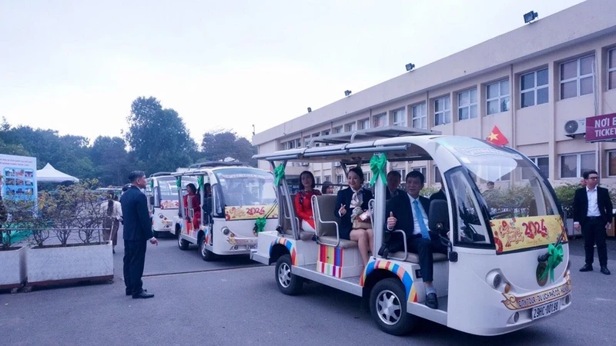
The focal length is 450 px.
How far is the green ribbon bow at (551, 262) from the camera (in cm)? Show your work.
Edges: (558, 243), (549, 281)
Real size ≈ 41.0 cm
Apparent size = √((558 − 549)² + (281 − 243)²) = 39 px
Depth = focal length × real size ÷ apparent size = 450 × 41.0 ÷ 39 = 473.1 cm
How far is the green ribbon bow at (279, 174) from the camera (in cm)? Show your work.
Edges: (278, 165), (278, 185)
Real size ≈ 34.2 cm
Apparent size = 185 − 165 = 20 px
Depth = focal length × real size ÷ apparent size = 450 × 34.2 ÷ 20 = 769.5 cm
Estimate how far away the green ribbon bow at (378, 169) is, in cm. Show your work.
Edges: (374, 153), (373, 185)
Real size ≈ 39.0 cm
Apparent size = √((374 − 373)² + (185 − 153)²) = 32 px
Depth = focal length × real size ÷ apparent size = 450 × 39.0 ÷ 32 = 548.4 cm
